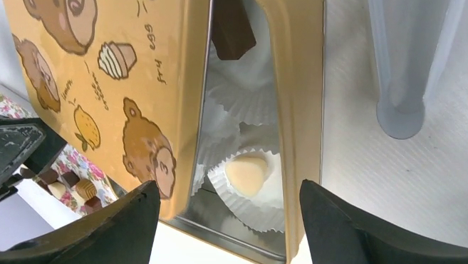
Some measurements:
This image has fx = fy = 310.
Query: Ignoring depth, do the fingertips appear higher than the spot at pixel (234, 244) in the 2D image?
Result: yes
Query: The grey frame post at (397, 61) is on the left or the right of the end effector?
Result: right
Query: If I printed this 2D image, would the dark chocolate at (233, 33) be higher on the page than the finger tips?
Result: yes
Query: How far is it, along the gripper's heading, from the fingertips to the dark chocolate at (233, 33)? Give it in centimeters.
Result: 7.3cm
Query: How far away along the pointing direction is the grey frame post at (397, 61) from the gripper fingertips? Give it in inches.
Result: 1.8in
